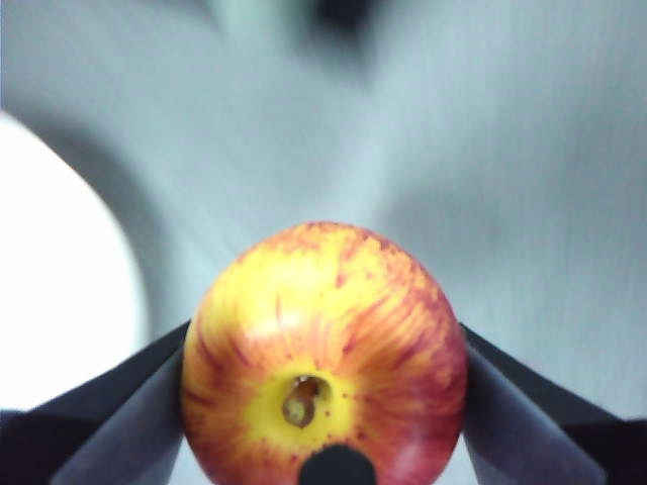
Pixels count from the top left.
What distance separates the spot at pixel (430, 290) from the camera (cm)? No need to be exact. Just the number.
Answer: 10
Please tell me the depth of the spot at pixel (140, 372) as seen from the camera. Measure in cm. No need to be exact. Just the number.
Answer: 9
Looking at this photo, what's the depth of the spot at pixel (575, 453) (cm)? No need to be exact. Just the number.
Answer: 8
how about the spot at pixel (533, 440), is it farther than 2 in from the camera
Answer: yes
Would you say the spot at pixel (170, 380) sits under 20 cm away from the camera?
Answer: yes
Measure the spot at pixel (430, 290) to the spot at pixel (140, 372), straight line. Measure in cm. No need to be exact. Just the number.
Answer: 6
